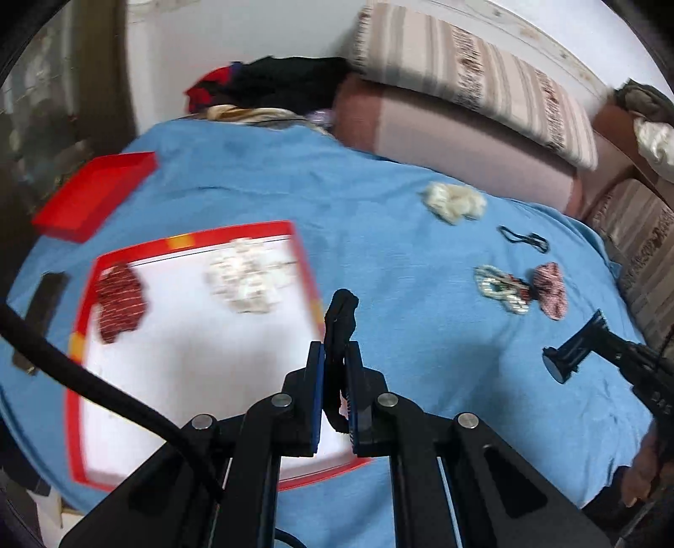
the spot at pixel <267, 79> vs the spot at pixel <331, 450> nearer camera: The spot at pixel <331, 450>
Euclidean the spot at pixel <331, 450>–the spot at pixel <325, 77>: 30.0 inches
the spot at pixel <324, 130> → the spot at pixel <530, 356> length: 24.3 inches
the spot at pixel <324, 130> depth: 21.6 inches
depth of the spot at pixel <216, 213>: 12.8 inches
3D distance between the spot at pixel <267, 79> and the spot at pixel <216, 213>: 18.7 inches
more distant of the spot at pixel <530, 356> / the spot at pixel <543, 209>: The spot at pixel <543, 209>
